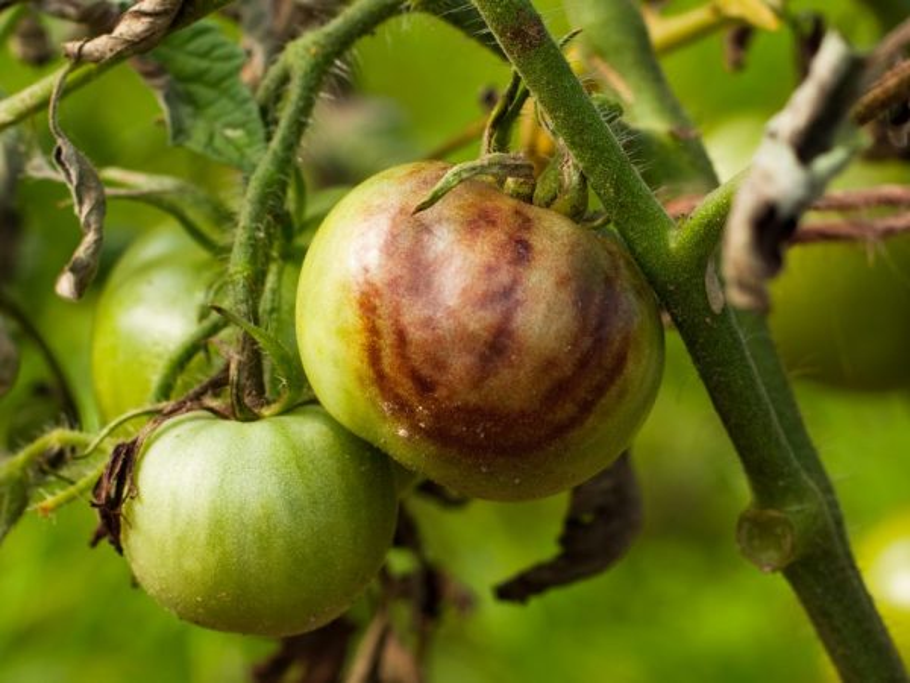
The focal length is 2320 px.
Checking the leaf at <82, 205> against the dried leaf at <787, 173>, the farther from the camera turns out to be the leaf.
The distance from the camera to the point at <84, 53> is 18.3 in.
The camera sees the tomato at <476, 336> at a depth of 17.0 in.
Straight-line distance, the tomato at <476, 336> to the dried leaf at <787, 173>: 3.2 in.
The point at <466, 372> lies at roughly 17.1 in from the camera.
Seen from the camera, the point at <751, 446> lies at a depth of 18.5 in.
